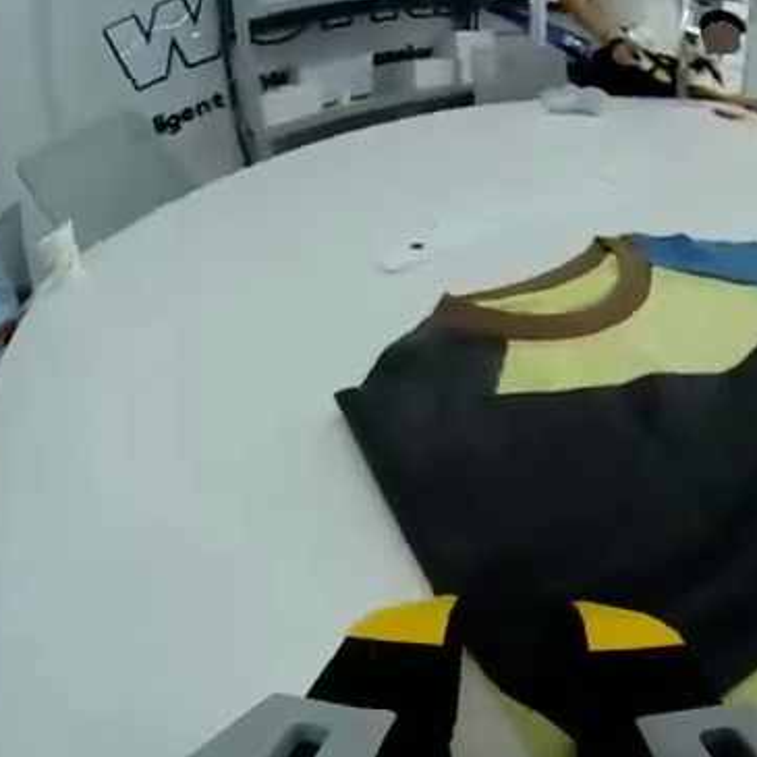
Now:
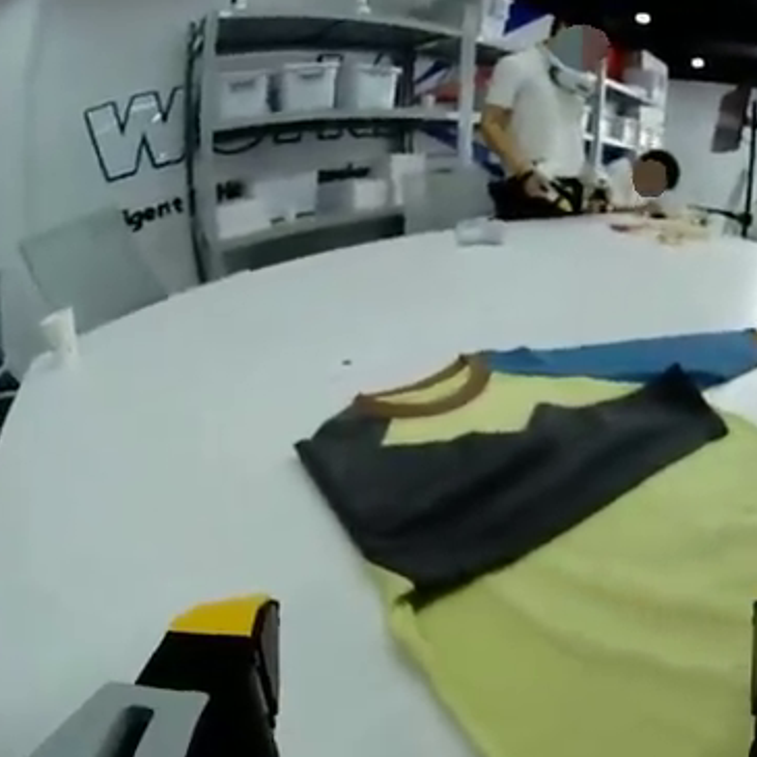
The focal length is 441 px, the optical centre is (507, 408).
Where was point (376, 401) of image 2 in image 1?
[477, 307]
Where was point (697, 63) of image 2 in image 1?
out of view
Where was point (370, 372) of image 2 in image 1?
[452, 263]
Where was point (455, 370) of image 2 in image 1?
[594, 259]
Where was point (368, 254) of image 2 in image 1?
[438, 122]
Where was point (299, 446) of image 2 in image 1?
[343, 398]
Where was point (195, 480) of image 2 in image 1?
[182, 455]
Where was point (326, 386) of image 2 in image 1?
[392, 282]
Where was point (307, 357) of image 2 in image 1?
[363, 240]
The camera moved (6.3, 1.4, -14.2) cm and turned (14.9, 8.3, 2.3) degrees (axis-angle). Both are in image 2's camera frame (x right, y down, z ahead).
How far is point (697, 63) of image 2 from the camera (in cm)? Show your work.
Match in image 1: out of view, so can't triangulate
Depth by eye ~ 399.2 cm
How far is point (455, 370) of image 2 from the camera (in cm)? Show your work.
Match in image 1: (594, 259)
Lens distortion: too large to triangulate
Depth by eye ~ 43.2 cm
